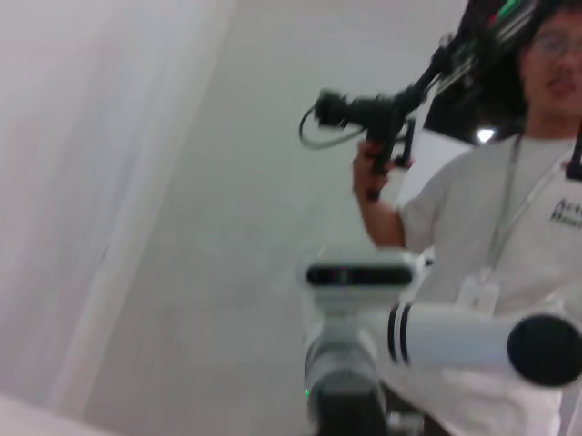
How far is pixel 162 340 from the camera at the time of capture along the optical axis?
161.9 centimetres

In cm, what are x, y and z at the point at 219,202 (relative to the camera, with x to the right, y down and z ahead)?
(-19.2, -5.4, 162.0)

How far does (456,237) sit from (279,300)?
0.71 meters

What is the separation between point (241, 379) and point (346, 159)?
0.71 meters

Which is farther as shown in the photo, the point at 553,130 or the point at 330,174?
the point at 330,174

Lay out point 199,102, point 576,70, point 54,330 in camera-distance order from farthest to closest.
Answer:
point 199,102 > point 54,330 > point 576,70

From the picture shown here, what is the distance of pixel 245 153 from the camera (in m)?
1.62

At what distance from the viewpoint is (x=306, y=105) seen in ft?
5.30

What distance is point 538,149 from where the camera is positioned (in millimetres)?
981

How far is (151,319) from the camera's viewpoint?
1618 mm

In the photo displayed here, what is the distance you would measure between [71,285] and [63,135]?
0.40 meters

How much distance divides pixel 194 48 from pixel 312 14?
0.43m

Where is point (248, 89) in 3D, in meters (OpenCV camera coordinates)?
(-0.106, -0.383, 1.614)

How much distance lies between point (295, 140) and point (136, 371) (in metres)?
0.82

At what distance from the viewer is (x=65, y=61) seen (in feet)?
2.54

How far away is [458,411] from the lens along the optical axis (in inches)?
40.38

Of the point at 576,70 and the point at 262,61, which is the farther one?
the point at 262,61

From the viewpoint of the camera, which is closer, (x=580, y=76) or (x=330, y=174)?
(x=580, y=76)

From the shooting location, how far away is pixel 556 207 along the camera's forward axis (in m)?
0.93

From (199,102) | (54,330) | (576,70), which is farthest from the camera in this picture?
(199,102)

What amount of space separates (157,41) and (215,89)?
1.723 ft

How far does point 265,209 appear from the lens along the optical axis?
1.62 meters

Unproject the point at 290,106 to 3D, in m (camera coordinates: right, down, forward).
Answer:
(0.015, -0.333, 1.616)
